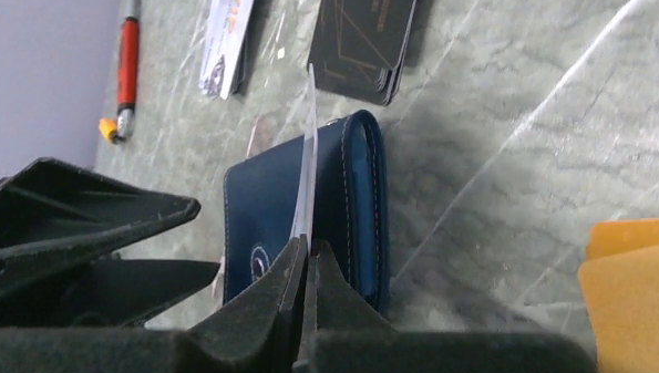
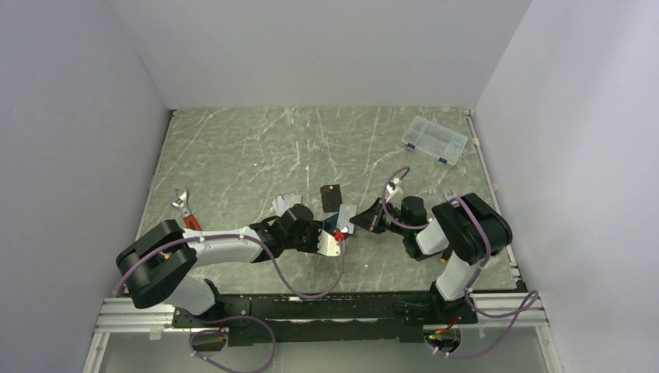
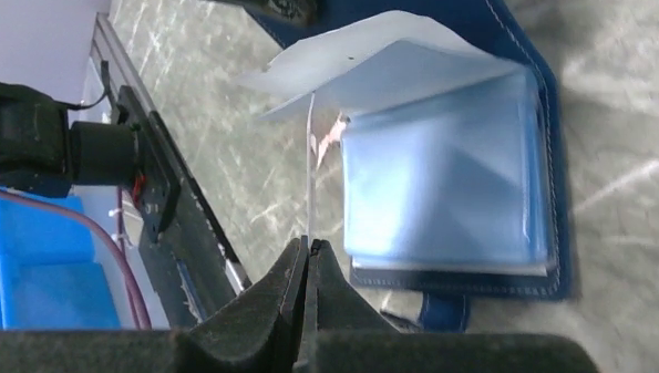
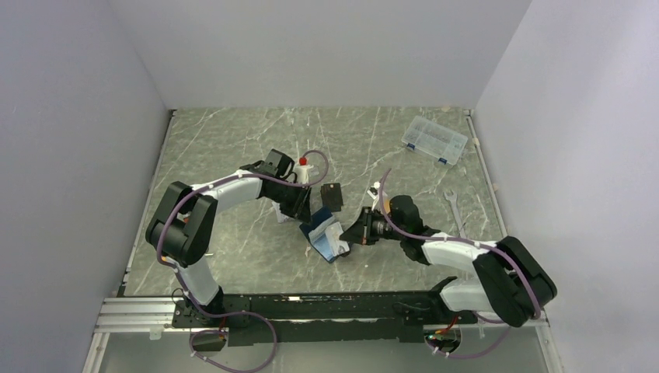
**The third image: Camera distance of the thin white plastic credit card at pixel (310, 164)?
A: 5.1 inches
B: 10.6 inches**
B

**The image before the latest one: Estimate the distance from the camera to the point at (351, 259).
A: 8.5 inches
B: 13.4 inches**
A

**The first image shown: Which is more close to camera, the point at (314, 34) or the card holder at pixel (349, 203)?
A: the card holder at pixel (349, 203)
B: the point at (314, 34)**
A

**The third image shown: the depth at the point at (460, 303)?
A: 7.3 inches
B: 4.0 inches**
A

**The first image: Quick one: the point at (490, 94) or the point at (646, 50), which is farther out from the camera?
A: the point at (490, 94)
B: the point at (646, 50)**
A

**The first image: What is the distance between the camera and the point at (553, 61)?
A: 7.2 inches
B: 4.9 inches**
B

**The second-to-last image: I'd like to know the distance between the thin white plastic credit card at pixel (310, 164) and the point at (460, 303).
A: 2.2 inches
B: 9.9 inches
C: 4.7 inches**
C

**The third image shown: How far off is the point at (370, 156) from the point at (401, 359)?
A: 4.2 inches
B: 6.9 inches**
B

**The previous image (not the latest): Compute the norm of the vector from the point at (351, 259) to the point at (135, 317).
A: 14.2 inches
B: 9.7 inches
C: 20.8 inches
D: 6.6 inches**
A

